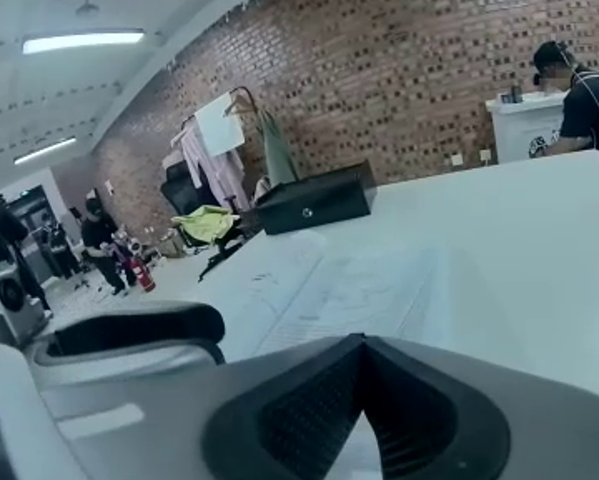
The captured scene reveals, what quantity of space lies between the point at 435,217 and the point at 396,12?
2032 millimetres

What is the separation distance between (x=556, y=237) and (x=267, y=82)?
2599 millimetres

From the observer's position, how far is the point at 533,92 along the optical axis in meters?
1.142

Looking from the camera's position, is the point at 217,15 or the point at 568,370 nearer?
the point at 568,370

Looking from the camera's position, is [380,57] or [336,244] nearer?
[336,244]

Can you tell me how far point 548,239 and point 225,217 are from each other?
2.408 metres

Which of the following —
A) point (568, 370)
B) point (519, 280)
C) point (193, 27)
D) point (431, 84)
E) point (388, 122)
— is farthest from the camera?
point (193, 27)

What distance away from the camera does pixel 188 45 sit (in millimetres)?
2409

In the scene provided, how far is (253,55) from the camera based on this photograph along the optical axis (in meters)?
2.124

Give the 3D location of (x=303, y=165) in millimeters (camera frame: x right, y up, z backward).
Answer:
(25, 745, -2489)

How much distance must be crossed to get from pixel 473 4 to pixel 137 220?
20.056ft

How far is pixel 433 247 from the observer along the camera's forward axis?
297mm

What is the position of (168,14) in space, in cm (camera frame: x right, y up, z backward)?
(-165.2, 241.5, -215.5)

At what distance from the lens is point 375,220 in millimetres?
434

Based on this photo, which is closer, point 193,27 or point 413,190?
point 413,190

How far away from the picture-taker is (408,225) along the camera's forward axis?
370 mm

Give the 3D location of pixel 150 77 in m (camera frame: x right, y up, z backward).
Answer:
(-2.122, 2.058, -2.894)

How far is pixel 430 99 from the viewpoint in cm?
159.2

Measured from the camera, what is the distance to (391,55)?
1.565 m

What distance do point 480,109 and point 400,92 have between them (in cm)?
66.5

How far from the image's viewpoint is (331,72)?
73.68 inches

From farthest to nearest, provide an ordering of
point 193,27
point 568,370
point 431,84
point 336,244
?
point 193,27 → point 431,84 → point 336,244 → point 568,370

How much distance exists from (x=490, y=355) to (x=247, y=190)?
9.786 ft
